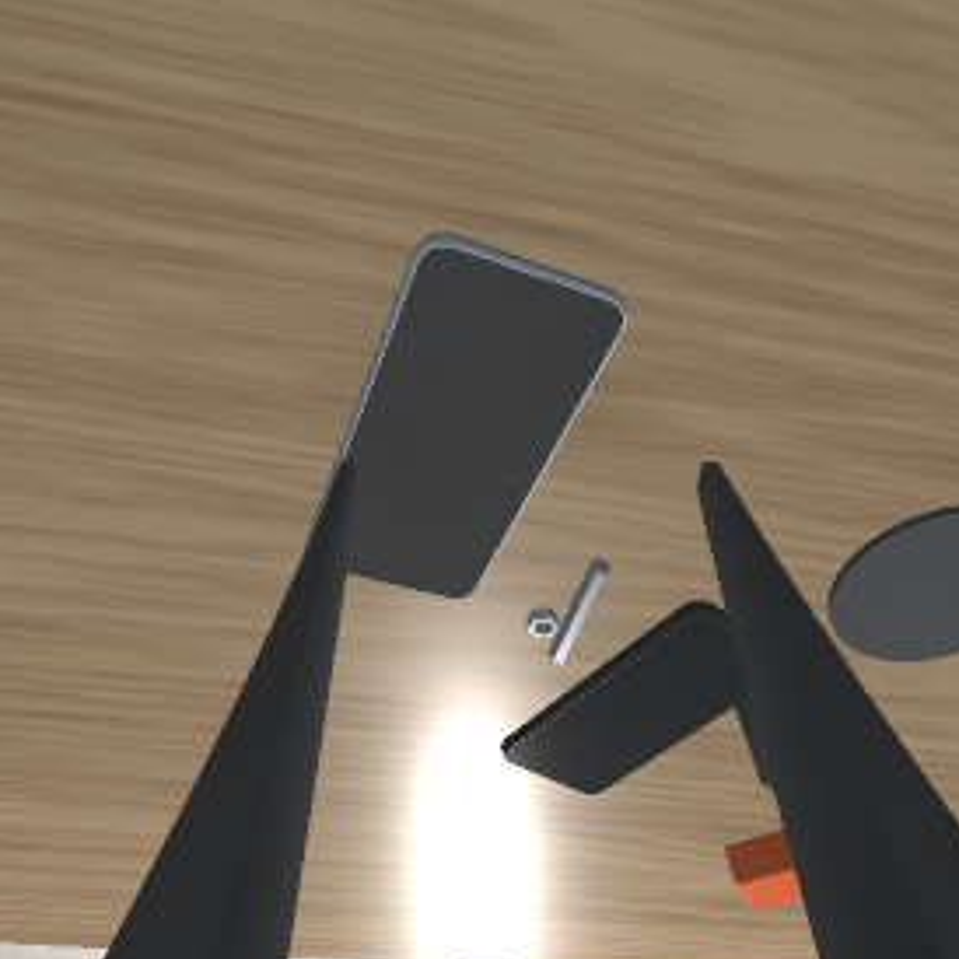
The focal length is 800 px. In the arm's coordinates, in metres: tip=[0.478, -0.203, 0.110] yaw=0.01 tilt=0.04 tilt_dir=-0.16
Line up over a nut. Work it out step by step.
Nut: at (544, 621)
Spot straight below the gripper: (496, 237)
Error right in the picture ≈ 0.023 m
Error up in the picture ≈ -0.184 m
Picture right, in the arm's axes = (cos(yaw), sin(yaw)) = (cos(0.01), sin(0.01)) = (1.000, 0.010)
Picture up, in the arm's axes = (-sin(yaw), cos(yaw)) = (-0.010, 1.000)
Move = error right × picture right + error up × picture up = 0.023 × (1.000, 0.010) + (-0.184) × (-0.010, 1.000) = (0.025, -0.184) m
New position = tip + move = (0.478, -0.203) + (0.025, -0.184) = (0.503, -0.387) m
Length of the move = √(0.025² + (-0.184)²) = 0.186 m
Lined up before the move (within 0.02 m)? 0.186 ≥ 0.02, so no
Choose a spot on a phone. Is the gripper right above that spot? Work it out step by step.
Phone: at (467, 407)
Spot straight below the gripper: (496, 237)
Error right in the picture ≈ -0.011 m
Error up in the picture ≈ -0.063 m
Picture right, in the arm's axes = (cos(yaw), sin(yaw)) = (cos(0.01), sin(0.01)) = (1.000, 0.010)
Picture up, in the arm's axes = (-sin(yaw), cos(yaw)) = (-0.010, 1.000)
Move = error right × picture right + error up × picture up = -0.011 × (1.000, 0.010) + (-0.063) × (-0.010, 1.000) = (-0.010, -0.063) m
New position = tip + move = (0.478, -0.203) + (-0.010, -0.063) = (0.468, -0.266) m
Length of the move = √((-0.010)² + (-0.063)²) = 0.064 m
Lined up (within 0.02 m)? 0.064 ≥ 0.02, so no
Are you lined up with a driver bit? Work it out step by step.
Driver bit: at (579, 610)
Spot straight below the gripper: (496, 237)
Error right in the picture ≈ 0.038 m
Error up in the picture ≈ -0.175 m
Picture right, in the arm's axes = (cos(yaw), sin(yaw)) = (cos(0.01), sin(0.01)) = (1.000, 0.010)
Picture up, in the arm's axes = (-sin(yaw), cos(yaw)) = (-0.010, 1.000)
Move = error right × picture right + error up × picture up = 0.038 × (1.000, 0.010) + (-0.175) × (-0.010, 1.000) = (0.040, -0.175) m
New position = tip + move = (0.478, -0.203) + (0.040, -0.175) = (0.518, -0.378) m
Length of the move = √(0.040² + (-0.175)²) = 0.180 m
Lined up (within 0.02 m)? 0.180 ≥ 0.02, so no
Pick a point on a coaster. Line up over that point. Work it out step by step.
Coaster: at (943, 582)
Spot straight below the gripper: (496, 237)
Error right in the picture ≈ 0.202 m
Error up in the picture ≈ -0.168 m
Picture right, in the arm's axes = (cos(yaw), sin(yaw)) = (cos(0.01), sin(0.01)) = (1.000, 0.010)
Picture up, in the arm's axes = (-sin(yaw), cos(yaw)) = (-0.010, 1.000)
Move = error right × picture right + error up × picture up = 0.202 × (1.000, 0.010) + (-0.168) × (-0.010, 1.000) = (0.204, -0.166) m
New position = tip + move = (0.478, -0.203) + (0.204, -0.166) = (0.682, -0.369) m
Length of the move = √(0.204² + (-0.166)²) = 0.263 m
Lined up before the move (within 0.02 m)? 0.263 ≥ 0.02, so no
